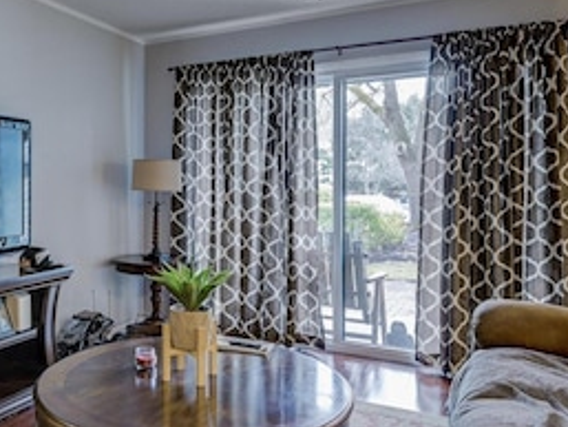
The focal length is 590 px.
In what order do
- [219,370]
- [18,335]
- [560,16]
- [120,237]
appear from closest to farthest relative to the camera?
1. [219,370]
2. [18,335]
3. [560,16]
4. [120,237]

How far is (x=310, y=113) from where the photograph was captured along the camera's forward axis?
4216 mm

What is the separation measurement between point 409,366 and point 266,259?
3.80 feet

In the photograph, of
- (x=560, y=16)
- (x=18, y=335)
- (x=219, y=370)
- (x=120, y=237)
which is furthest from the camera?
(x=120, y=237)

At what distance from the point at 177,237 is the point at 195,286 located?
244 centimetres

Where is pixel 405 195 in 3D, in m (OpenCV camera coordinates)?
(0.77, -0.13, 4.23)

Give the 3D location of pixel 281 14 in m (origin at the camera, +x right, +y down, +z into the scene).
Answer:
(-0.05, -1.42, 4.23)

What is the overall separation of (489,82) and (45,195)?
282 cm

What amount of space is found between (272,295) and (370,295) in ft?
2.20

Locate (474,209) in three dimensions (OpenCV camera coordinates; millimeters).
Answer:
(1096, -36, 3874)

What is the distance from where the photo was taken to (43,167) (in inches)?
141

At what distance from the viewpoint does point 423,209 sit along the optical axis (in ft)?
13.1

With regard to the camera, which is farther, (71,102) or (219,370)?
(71,102)

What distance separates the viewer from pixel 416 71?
4154mm

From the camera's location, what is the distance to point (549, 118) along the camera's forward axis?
3.72 m

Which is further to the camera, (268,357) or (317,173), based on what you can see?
(317,173)

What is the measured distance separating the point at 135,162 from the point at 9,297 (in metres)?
1.59

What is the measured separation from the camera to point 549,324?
2.62 metres

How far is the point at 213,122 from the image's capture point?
4.45 m

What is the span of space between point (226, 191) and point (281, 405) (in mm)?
2626

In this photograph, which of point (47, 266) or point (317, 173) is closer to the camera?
point (47, 266)

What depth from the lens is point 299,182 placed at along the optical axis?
167 inches

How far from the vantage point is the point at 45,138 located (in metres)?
3.59
